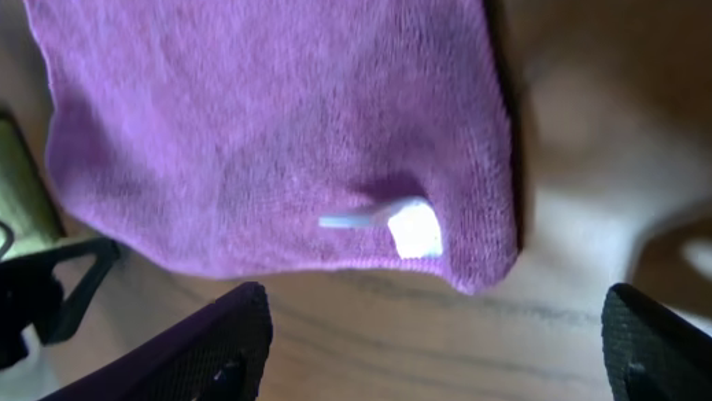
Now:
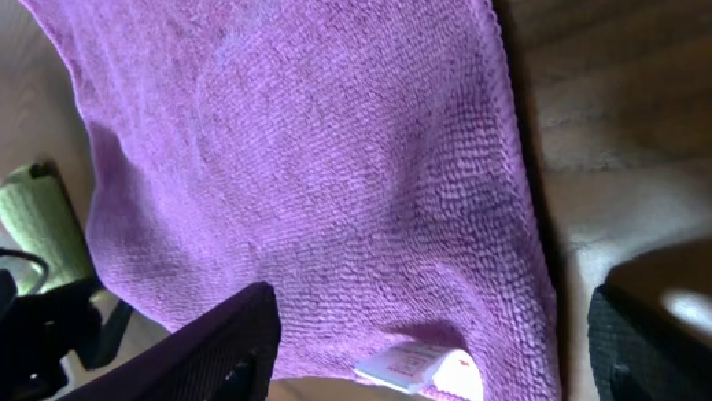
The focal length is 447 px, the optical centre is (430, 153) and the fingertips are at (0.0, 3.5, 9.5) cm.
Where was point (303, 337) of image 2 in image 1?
[270, 210]
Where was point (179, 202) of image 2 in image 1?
[143, 117]
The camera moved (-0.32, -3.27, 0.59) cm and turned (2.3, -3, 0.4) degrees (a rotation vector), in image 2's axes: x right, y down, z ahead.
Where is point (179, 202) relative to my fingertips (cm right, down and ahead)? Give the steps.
Match in image 1: (143, 117)
Lens distortion: small
With the camera's turn undone = (143, 117) rotated by (-2.3, 3, -0.4) degrees = (175, 138)
Parallax in y = 138 − 202 = -64 px
Pixels from centre = 138 − 153 = -15 px
Depth = (focal length × move down − pixels from centre × move ahead) ÷ parallax = (447 × (-3.27) − (-15) × 0.59) ÷ (-64) = (-1461.69 − (-8.85)) ÷ (-64) = -1452.84 ÷ (-64) = 22.7 cm
Right of the camera ≈ -12.9 cm
Down from the camera ≈ 2.5 cm
Offset = (right, down, depth) − fingertips = (-12.9, 2.5, 22.7) − (0.0, 3.5, 9.5) = (-12.9, -1.0, 13.2) cm
Would the fingertips close on that exact spot? no
